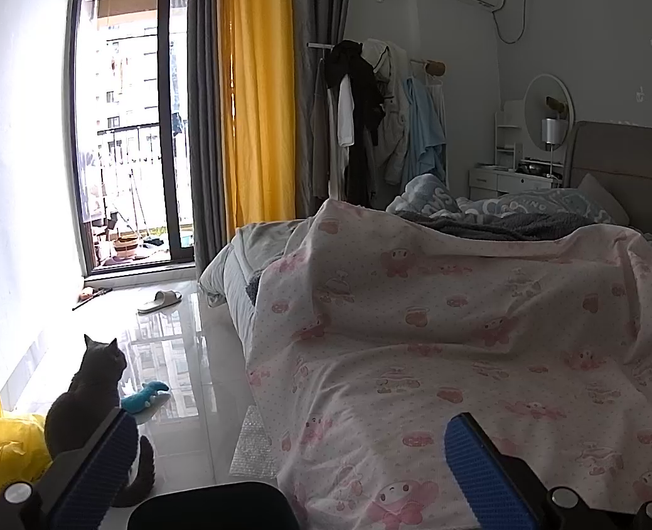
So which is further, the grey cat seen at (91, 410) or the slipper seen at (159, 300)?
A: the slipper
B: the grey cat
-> A
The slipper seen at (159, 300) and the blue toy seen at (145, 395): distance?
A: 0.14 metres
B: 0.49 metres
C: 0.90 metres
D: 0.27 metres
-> C
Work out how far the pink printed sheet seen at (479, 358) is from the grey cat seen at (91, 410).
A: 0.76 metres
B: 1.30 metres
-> A
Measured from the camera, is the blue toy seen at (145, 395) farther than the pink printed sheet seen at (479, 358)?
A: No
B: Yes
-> B
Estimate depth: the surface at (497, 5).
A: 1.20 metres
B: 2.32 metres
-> B
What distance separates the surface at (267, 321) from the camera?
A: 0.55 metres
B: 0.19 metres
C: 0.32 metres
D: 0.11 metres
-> A
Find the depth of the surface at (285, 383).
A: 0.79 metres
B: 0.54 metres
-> B
